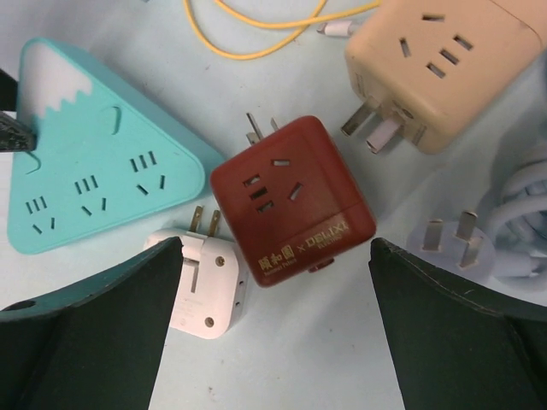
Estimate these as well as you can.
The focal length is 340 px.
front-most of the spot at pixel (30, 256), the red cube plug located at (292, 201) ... the red cube plug located at (292, 201)
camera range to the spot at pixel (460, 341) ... 7.4 cm
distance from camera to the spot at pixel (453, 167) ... 16.8 cm
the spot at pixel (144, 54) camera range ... 22.5 cm
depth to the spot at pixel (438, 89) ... 12.0 cm
